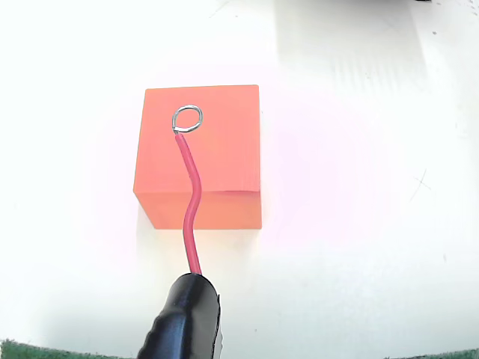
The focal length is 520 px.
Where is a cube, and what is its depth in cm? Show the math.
Position in the image: (216, 160)
Opposite edges: (137, 159), (260, 157)
Span in the image = sqrt((260 - 137)^2 + (159 - 157)^2) = 123 px
Actual span ≈ 5.2 cm
Distance = focal length * actual span / span in the image = 520 * 5.2 / 123 = 22.0 cm
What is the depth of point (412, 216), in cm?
24.9
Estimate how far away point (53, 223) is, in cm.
25.8
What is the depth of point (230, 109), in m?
0.222
